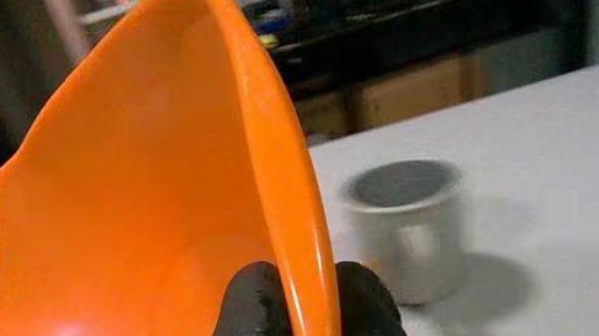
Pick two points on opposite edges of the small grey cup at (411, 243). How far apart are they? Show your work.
Physical size ~ 10.2 cm
Edges: (398, 162), (422, 304)
Size in the image = sqrt((422 - 398)**2 + (304 - 162)**2) = 144 px
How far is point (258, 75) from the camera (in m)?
0.081
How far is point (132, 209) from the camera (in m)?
0.186
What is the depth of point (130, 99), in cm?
15.2
